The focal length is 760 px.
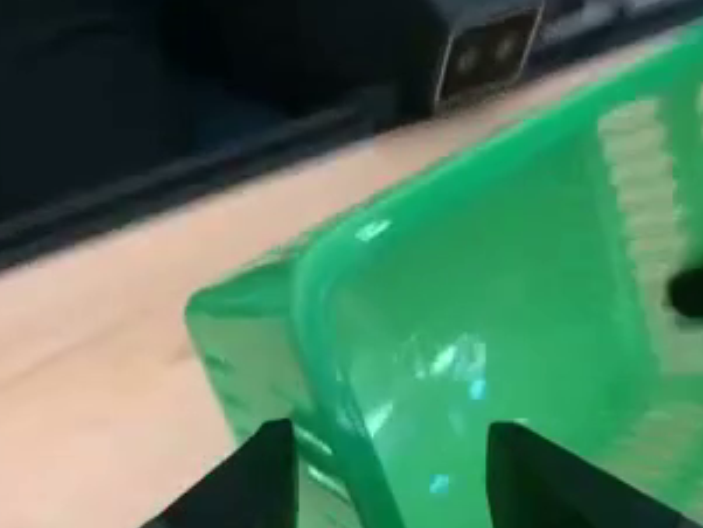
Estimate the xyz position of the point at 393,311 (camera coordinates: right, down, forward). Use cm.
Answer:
(0.9, 1.1, 17.2)

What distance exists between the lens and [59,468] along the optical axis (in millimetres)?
227

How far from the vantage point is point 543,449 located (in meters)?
0.094

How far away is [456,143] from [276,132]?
0.072 meters

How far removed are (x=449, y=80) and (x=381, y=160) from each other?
39 millimetres

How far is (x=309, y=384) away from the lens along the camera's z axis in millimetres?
96

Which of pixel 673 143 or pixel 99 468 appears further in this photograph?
pixel 99 468

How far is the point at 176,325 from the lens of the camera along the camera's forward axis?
0.838 ft

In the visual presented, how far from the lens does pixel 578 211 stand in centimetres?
19.2

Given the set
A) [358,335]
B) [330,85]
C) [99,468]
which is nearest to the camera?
[358,335]

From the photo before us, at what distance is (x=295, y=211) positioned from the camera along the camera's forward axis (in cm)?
28.4

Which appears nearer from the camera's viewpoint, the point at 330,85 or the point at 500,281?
the point at 500,281

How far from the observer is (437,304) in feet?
0.586

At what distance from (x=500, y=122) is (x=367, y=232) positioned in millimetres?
235

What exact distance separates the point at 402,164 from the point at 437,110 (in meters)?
0.027

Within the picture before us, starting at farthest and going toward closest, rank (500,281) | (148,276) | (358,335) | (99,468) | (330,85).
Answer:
(330,85) → (148,276) → (99,468) → (500,281) → (358,335)

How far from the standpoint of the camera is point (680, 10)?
0.375m

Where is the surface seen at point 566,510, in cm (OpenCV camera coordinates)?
(2.3, 2.6, 7.8)

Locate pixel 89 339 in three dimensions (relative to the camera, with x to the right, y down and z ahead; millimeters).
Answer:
(-87, 25, 248)

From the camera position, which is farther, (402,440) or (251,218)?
(251,218)

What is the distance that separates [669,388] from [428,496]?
0.253 ft

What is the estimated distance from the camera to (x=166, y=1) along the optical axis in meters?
0.375
